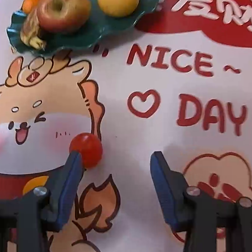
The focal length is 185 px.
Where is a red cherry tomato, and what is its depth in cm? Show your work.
Location: (86, 146)
Edge pixels: (75, 136), (99, 161)
Size in pixels = √((99 − 75)² + (161 − 136)²) = 35 px
Physical size ≈ 2.8 cm
Depth = focal length × physical size / size in pixels = 185 × 2.8 / 35 = 14.8 cm
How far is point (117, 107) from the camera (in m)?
0.17
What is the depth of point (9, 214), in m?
0.06
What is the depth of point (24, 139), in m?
0.17
